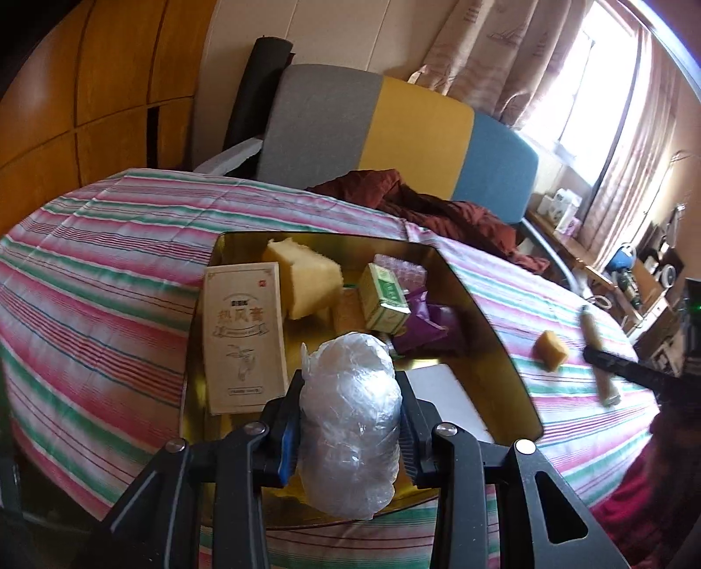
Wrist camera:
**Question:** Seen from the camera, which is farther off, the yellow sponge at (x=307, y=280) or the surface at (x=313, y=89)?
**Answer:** The surface at (x=313, y=89)

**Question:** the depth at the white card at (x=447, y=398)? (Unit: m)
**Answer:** Roughly 0.211m

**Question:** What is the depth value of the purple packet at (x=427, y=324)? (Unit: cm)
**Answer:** Roughly 25.7cm

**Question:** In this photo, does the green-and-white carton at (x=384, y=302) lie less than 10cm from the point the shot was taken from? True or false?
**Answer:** False

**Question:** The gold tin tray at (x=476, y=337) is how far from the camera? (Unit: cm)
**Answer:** Roughly 27.3cm

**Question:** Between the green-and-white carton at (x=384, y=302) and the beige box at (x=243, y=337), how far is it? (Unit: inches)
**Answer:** Roughly 5.0in

